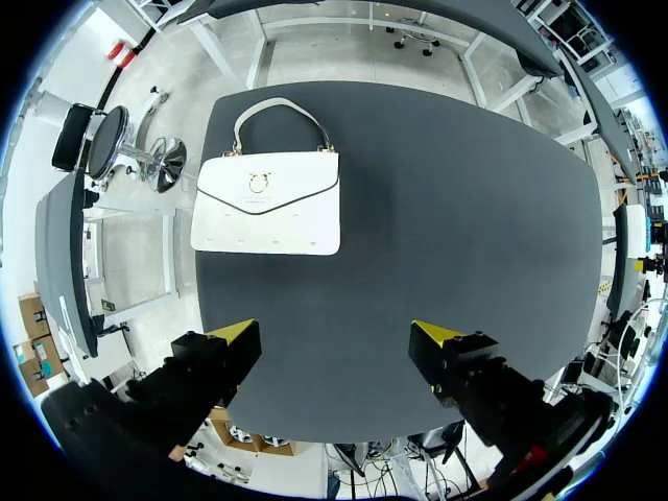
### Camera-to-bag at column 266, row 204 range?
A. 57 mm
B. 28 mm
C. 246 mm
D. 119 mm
C. 246 mm

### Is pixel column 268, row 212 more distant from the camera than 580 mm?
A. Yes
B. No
B. No

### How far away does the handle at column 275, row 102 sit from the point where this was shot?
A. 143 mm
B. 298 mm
B. 298 mm

